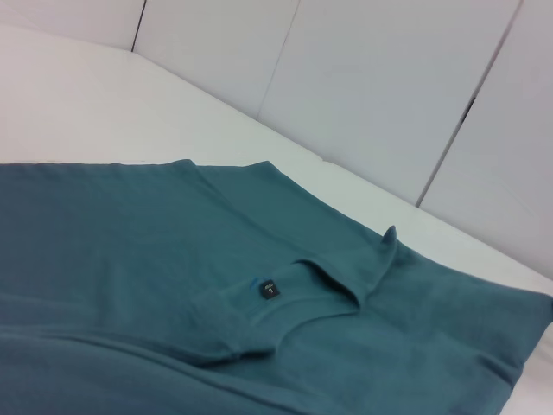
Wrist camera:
Query: Judging by depth only, is the label @ <269, 290> nearer to the viewer than the surface at <325, 60>? Answer yes or no.
Result: yes
Query: Which is the more faraway one, the surface at <416, 298> or the surface at <47, 388>?
Result: the surface at <416, 298>
Query: Estimate how far from the lens the surface at <105, 111> is. [mm]
Result: about 754 millimeters
